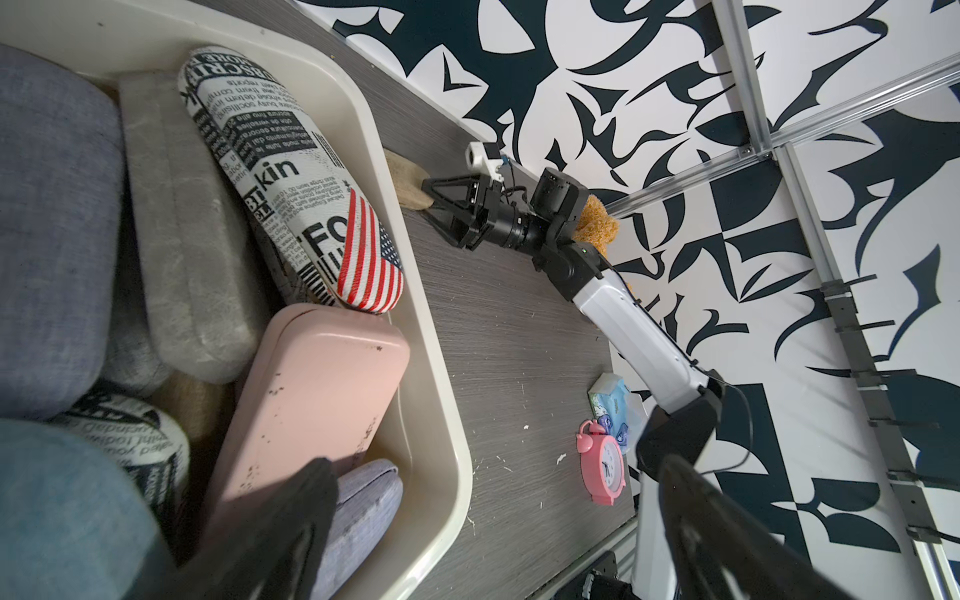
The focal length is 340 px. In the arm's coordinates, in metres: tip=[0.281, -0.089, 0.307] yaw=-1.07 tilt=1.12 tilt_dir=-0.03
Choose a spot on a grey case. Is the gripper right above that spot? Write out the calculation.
Grey case: at (191, 248)
Where the gripper would land: (235, 459)
Offset right in the image ≈ -0.075 m
Offset up in the image ≈ 0.088 m
Image right, in the arm's axes = (cos(yaw), sin(yaw)) = (cos(-1.07), sin(-1.07)) = (0.480, -0.877)
Image up, in the arm's axes = (-sin(yaw), cos(yaw)) = (0.877, 0.480)
Move = offset right · image right + offset up · image up = -0.075 · (0.480, -0.877) + 0.088 · (0.877, 0.480) = (0.041, 0.108) m
Target = tip + move = (0.281, -0.089) + (0.041, 0.108) = (0.322, 0.019) m
Length of the move = √(0.041² + 0.108²) = 0.116 m
Lined up (within 0.02 m)? 0.116 ≥ 0.02, so no
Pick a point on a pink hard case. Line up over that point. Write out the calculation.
Pink hard case: at (311, 396)
Where the gripper would land: (235, 459)
Offset right in the image ≈ -0.014 m, after correcting for the viewing angle (in raw pixels, the point is right of the landing spot)
Offset up in the image ≈ 0.029 m
Image right, in the arm's axes = (cos(yaw), sin(yaw)) = (cos(-1.07), sin(-1.07)) = (0.480, -0.877)
Image up, in the arm's axes = (-sin(yaw), cos(yaw)) = (0.877, 0.480)
Move = offset right · image right + offset up · image up = -0.014 · (0.480, -0.877) + 0.029 · (0.877, 0.480) = (0.019, 0.026) m
Target = tip + move = (0.281, -0.089) + (0.019, 0.026) = (0.300, -0.063) m
Length of the move = √(0.019² + 0.026²) = 0.032 m
Lined up already (within 0.02 m)? 0.032 ≥ 0.02, so no
